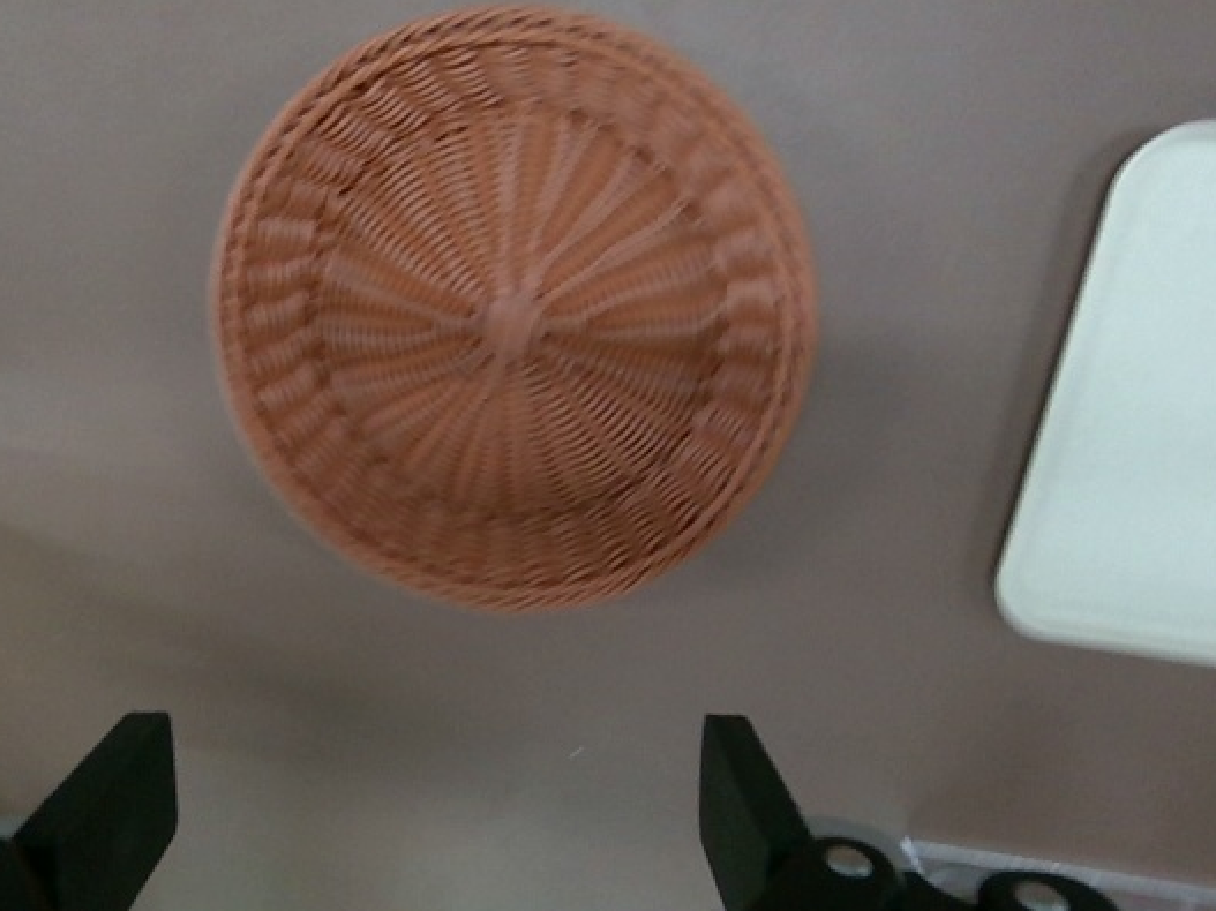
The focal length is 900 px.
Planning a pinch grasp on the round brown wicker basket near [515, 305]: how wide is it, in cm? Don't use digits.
Twenty-nine centimetres

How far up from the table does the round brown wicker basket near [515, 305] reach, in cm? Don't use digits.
Six centimetres

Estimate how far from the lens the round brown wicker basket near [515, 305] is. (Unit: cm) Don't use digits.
Forty-seven centimetres

